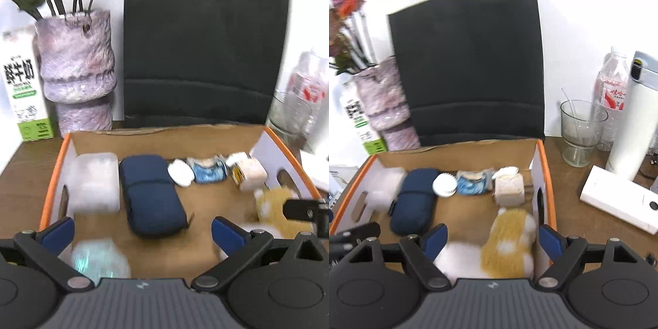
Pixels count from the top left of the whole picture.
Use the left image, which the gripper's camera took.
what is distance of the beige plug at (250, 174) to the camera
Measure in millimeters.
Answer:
Around 296 millimeters.
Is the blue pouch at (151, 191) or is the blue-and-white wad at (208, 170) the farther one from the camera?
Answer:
The blue-and-white wad.
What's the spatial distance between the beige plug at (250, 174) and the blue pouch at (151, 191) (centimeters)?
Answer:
Around 15.1 centimeters.
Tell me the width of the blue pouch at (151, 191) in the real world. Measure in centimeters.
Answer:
Around 6.8 centimeters.
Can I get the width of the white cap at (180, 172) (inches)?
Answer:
Around 1.7 inches.
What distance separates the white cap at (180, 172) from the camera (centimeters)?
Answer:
Around 31.1 centimeters.
